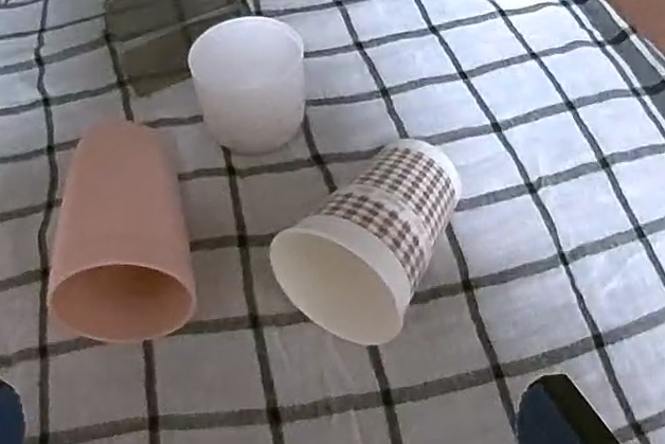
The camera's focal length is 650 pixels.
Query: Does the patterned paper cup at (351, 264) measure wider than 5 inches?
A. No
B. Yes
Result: A. No
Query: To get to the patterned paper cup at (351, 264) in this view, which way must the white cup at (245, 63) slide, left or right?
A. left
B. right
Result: B. right
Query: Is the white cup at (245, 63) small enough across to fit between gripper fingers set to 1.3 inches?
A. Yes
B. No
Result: B. No
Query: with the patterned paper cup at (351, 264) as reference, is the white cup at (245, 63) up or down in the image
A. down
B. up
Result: B. up
